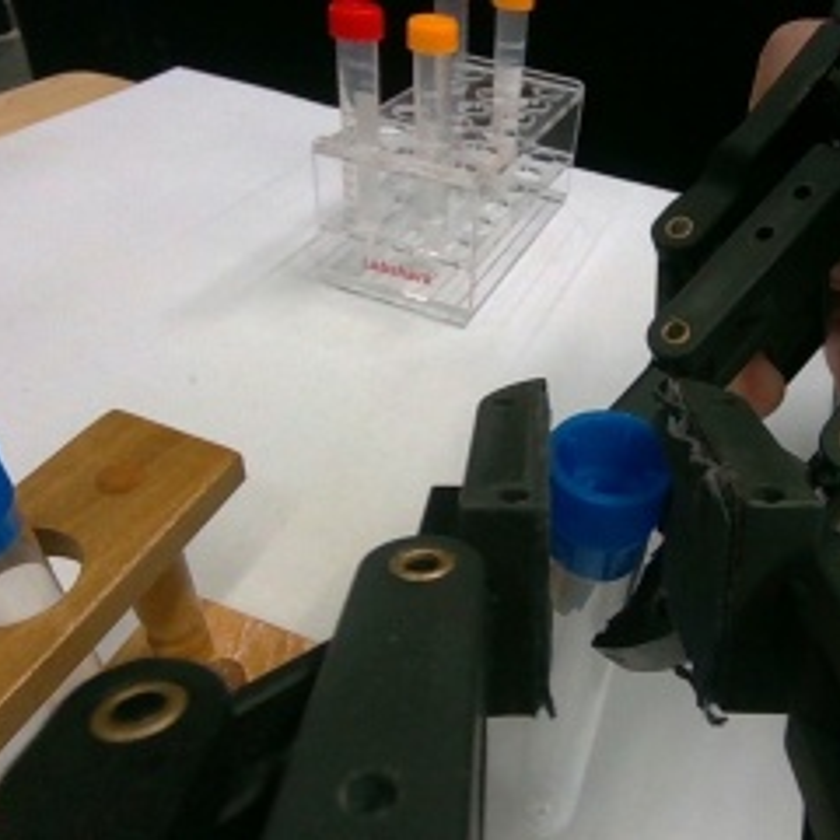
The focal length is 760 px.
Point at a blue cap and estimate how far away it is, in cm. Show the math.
Position in the image: (610, 470)
Edges: (609, 411), (609, 579)
Apparent size = 579 - 411 = 168 px
Real size ~ 2.1 cm
Depth = focal length * real size / apparent size = 760 * 2.1 / 168 = 9.5 cm
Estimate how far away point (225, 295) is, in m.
0.362
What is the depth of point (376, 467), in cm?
29.0
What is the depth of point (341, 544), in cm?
26.2
